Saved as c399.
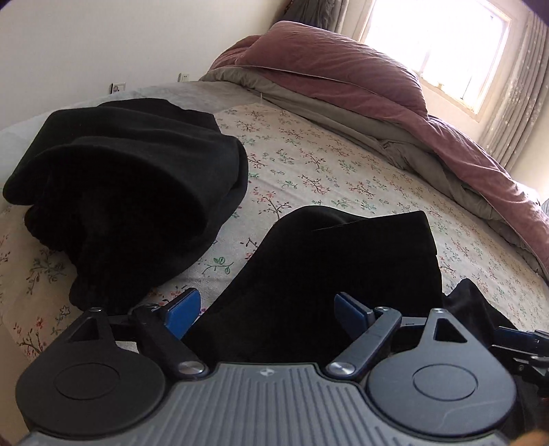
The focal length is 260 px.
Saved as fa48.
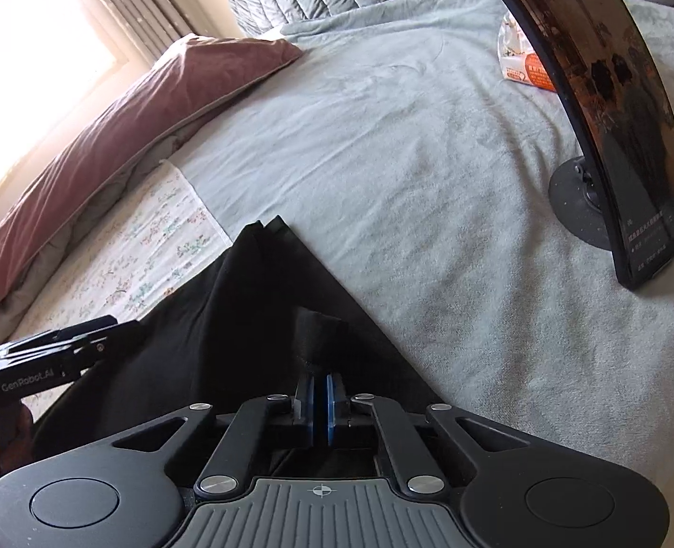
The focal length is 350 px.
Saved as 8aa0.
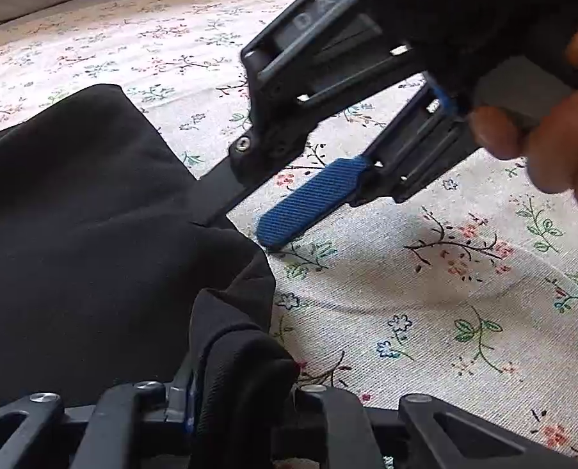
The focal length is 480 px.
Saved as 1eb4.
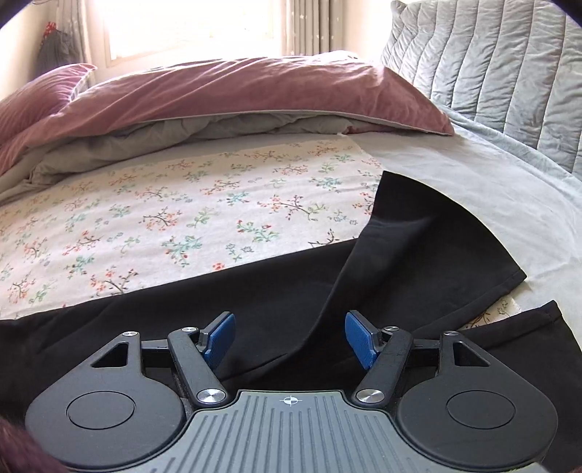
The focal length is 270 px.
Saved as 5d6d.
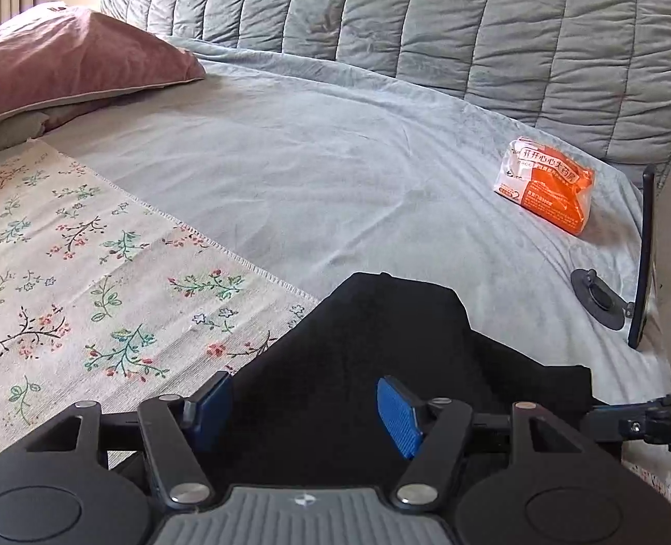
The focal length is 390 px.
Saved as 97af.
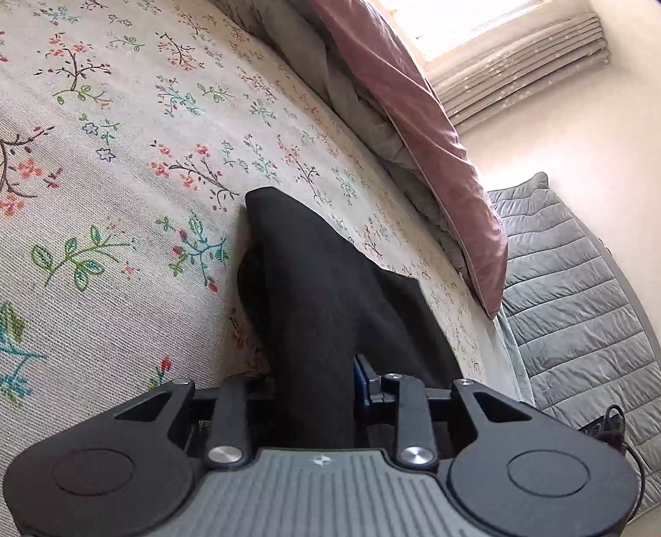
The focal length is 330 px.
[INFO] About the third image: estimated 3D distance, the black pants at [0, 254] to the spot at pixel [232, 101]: 0.19 meters.
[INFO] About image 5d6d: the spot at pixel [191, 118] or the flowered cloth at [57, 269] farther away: The spot at pixel [191, 118].
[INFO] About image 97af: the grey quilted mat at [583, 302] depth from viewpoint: 1.02 meters.
